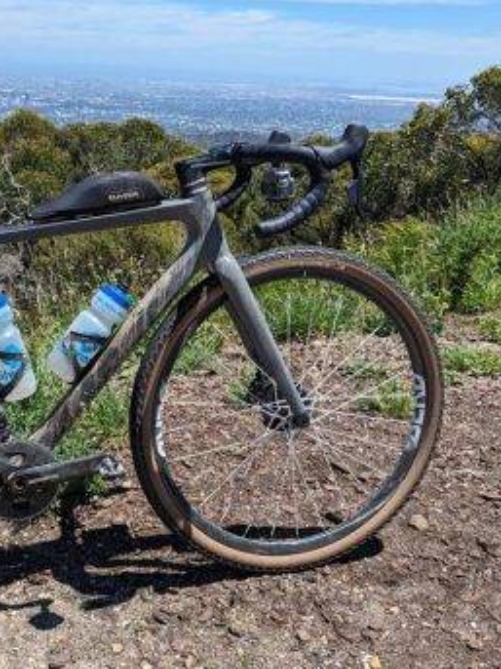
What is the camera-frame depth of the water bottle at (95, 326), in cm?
306.1
